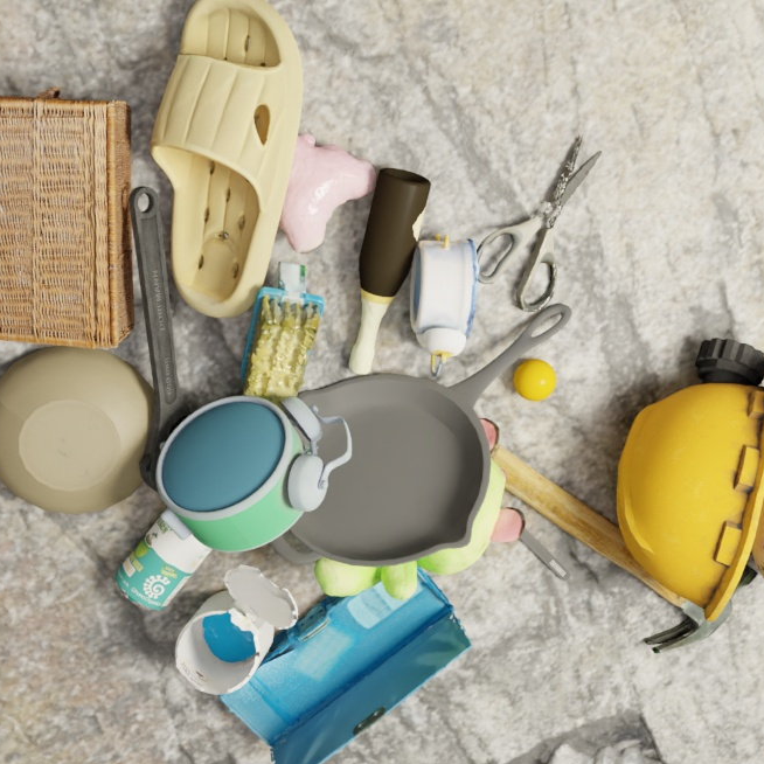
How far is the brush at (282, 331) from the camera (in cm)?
92.8
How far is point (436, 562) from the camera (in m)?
0.927
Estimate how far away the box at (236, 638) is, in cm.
95.2
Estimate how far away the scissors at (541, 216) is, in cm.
98.3
